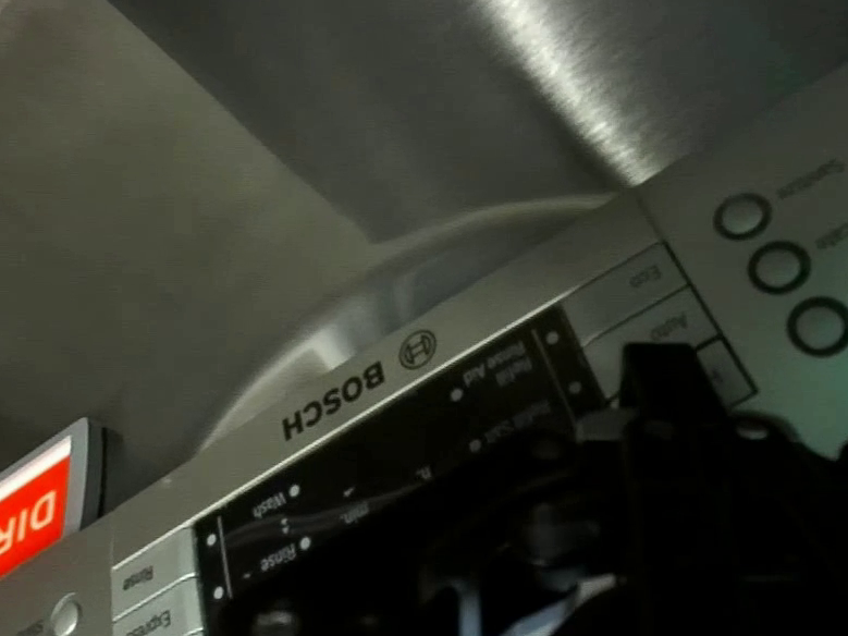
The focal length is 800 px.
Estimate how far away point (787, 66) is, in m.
0.225
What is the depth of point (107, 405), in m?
0.302
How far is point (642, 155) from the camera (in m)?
0.234
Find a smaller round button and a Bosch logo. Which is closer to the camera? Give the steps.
Smaller round button: pixel (778, 269), depth ≈ 17.8 cm
Bosch logo: pixel (420, 345), depth ≈ 21.1 cm
Comparison: 17.8 < 21.1
Answer: smaller round button
